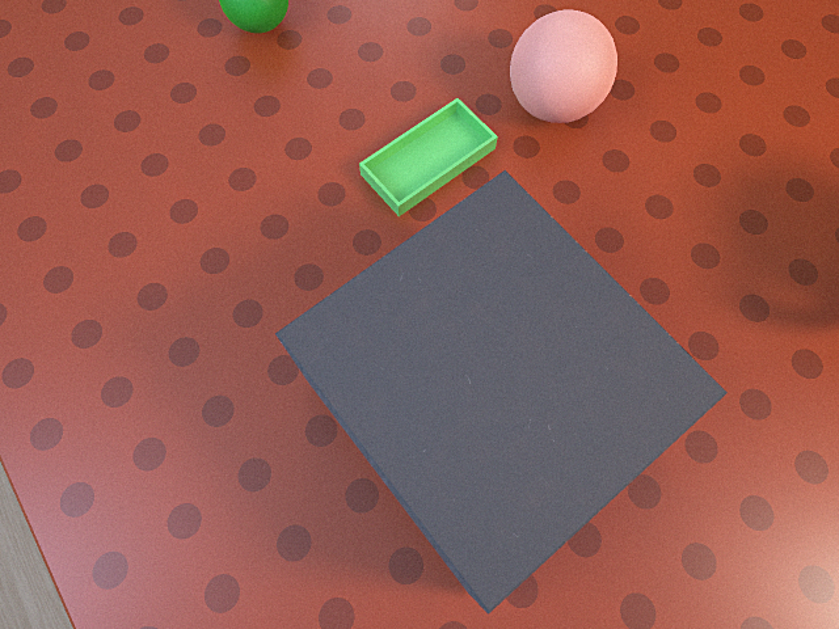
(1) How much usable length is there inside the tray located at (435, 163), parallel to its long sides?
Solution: 65 mm
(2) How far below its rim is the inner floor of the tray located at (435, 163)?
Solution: 9 mm
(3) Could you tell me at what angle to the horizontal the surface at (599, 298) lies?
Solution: 0 deg
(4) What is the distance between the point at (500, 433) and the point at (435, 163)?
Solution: 176 mm
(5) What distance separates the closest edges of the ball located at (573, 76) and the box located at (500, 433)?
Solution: 76 mm
